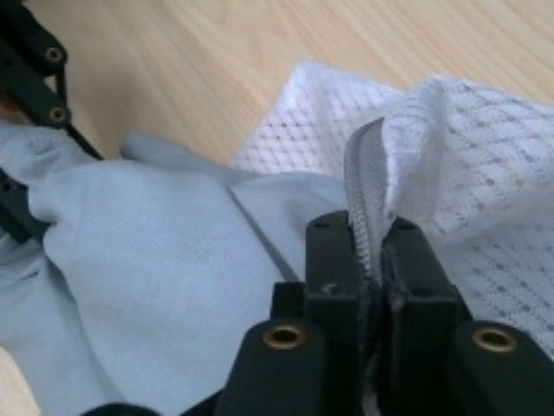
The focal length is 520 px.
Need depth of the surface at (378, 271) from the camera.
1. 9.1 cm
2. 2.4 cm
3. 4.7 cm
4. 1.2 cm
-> 1.
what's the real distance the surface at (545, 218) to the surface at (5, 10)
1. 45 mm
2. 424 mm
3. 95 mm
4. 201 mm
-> 4.
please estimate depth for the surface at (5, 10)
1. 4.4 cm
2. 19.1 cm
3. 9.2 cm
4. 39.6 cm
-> 2.
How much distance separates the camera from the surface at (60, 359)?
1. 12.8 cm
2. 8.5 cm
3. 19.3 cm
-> 3.
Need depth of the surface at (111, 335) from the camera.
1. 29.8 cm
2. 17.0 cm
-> 2.
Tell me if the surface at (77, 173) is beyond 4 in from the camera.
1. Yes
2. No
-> 1.
